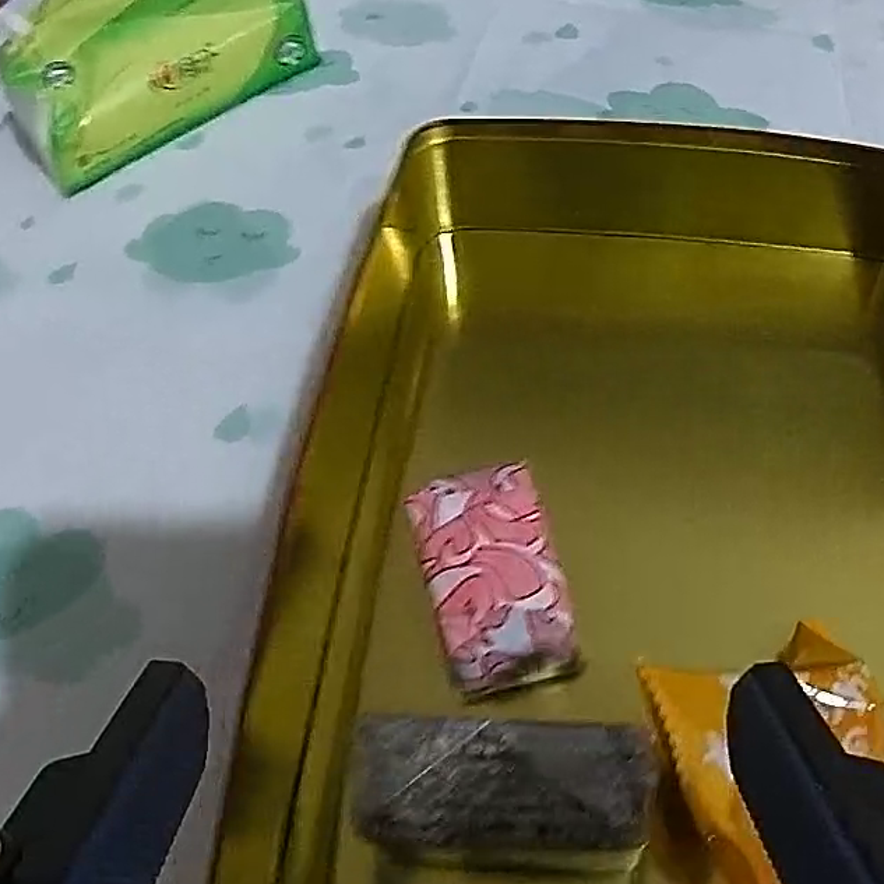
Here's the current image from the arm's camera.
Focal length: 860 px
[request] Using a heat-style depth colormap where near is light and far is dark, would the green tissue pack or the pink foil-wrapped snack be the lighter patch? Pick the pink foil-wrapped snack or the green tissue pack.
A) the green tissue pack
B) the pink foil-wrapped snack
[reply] B
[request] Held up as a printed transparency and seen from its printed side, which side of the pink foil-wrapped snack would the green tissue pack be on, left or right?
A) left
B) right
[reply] A
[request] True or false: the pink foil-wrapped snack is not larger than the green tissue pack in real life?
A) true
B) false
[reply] A
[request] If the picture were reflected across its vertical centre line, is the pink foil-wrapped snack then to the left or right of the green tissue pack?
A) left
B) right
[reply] A
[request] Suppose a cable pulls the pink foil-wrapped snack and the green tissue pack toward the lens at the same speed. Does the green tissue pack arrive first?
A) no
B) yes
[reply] A
